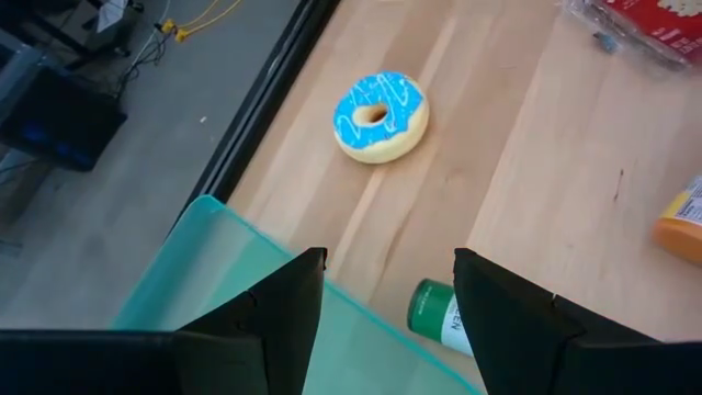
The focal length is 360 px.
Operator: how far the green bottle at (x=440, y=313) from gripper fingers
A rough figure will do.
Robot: 4 inches.
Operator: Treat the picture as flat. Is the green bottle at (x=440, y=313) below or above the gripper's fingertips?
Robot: Below.
